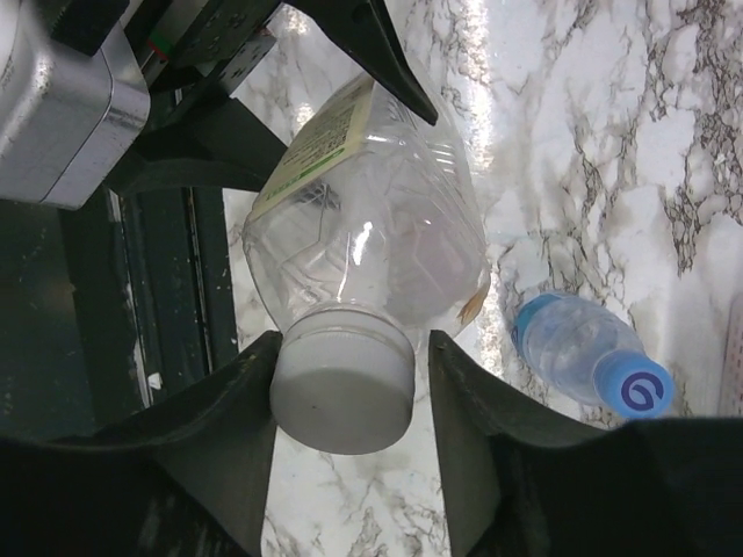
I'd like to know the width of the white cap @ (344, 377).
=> 4 centimetres
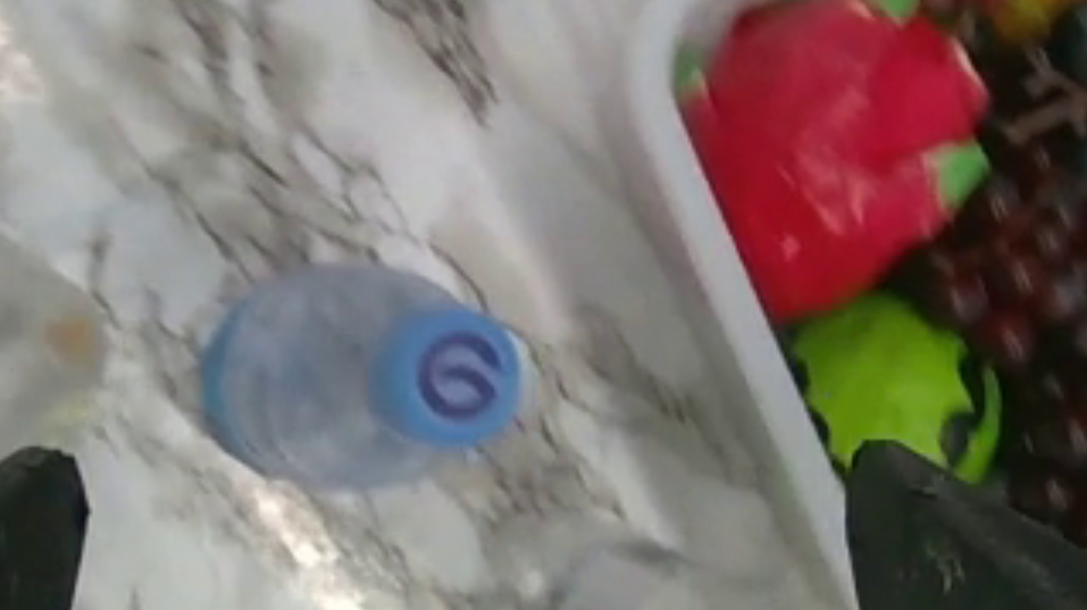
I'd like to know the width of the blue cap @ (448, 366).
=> 3 centimetres
